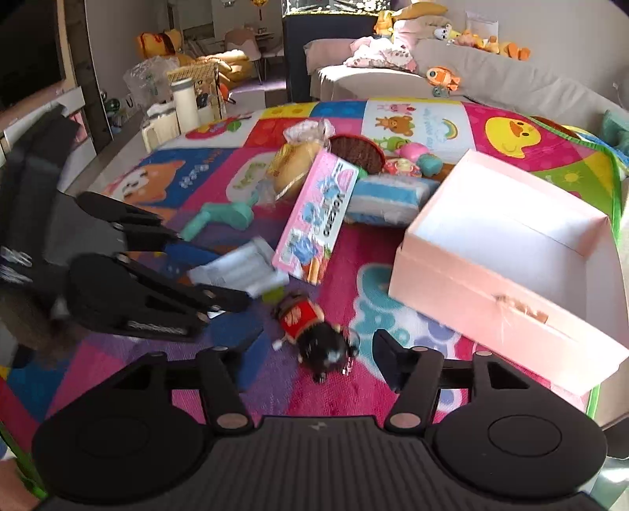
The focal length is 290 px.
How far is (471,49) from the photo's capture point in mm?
1028

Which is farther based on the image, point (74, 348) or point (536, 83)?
point (536, 83)

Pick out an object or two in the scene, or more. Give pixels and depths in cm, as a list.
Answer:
- open pink box [511,267]: 25.0 cm
- pink packet [319,220]: 25.0 cm
- teal toy [224,216]: 29.3 cm
- small doll [311,330]: 18.0 cm
- blue-striped pack [387,201]: 23.2 cm
- bagged bun [293,169]: 26.2 cm

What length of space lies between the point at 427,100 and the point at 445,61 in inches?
47.05

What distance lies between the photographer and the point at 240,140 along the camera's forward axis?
47.0 centimetres

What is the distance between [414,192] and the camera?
22.7cm

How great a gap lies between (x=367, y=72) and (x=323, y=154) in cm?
151.3

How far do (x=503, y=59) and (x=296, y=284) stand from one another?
139.7 centimetres

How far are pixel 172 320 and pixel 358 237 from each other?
19.3 cm

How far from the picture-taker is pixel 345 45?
5.629 ft

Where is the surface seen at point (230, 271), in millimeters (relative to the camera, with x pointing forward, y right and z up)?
(240, -74, -5)

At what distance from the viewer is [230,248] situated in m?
0.279

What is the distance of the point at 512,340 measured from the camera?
0.562 feet

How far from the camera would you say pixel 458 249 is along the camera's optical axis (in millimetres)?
270

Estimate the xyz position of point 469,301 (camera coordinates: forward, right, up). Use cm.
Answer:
(18.0, 10.2, -2.4)

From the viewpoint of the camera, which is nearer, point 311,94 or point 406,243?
point 406,243

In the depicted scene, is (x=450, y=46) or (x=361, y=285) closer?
(x=361, y=285)

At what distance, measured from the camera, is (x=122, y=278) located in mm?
139
